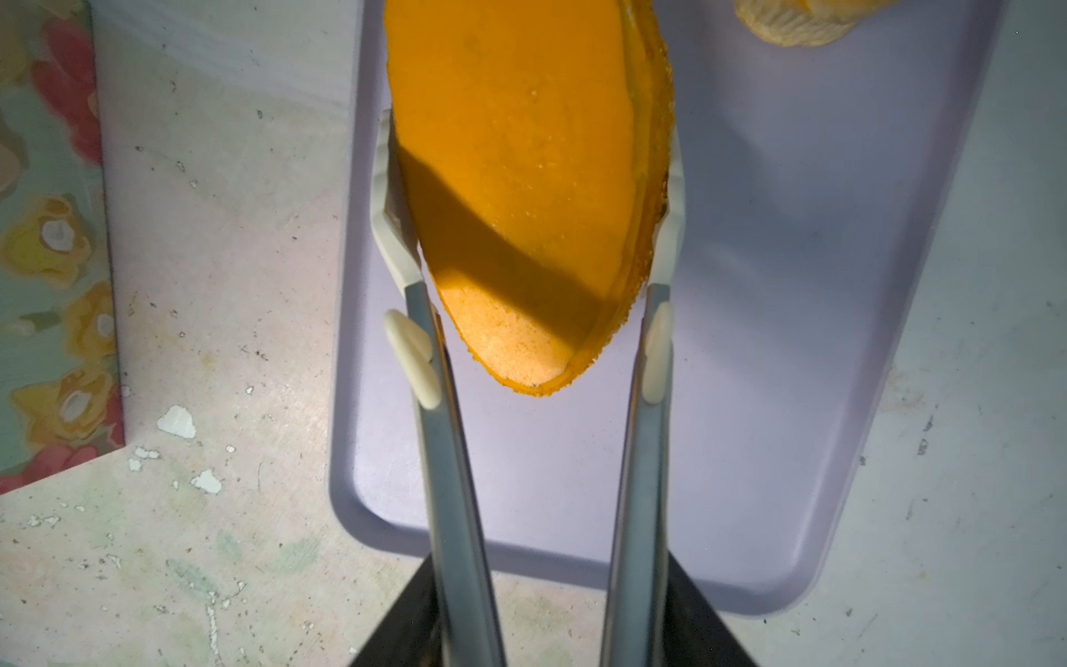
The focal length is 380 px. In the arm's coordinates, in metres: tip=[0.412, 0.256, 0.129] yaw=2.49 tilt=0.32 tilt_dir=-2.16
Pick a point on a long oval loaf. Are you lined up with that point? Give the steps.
Long oval loaf: pixel (520, 173)
Spot straight below the gripper: (542, 418)
Error right in the image ≈ -0.005 m
Error up in the image ≈ 0.092 m
Image right, in the arm's axes = (cos(yaw), sin(yaw)) = (cos(2.49), sin(2.49)) = (-0.795, 0.606)
Image up, in the arm's axes = (-sin(yaw), cos(yaw)) = (-0.606, -0.795)
Move = error right · image right + error up · image up = -0.005 · (-0.795, 0.606) + 0.092 · (-0.606, -0.795) = (-0.052, -0.076) m
New position = tip + move = (0.412, 0.256) + (-0.052, -0.076) = (0.360, 0.180) m
Length of the move = √((-0.052)² + (-0.076)²) = 0.092 m
Lined up (within 0.02 m)? 0.092 ≥ 0.02, so no
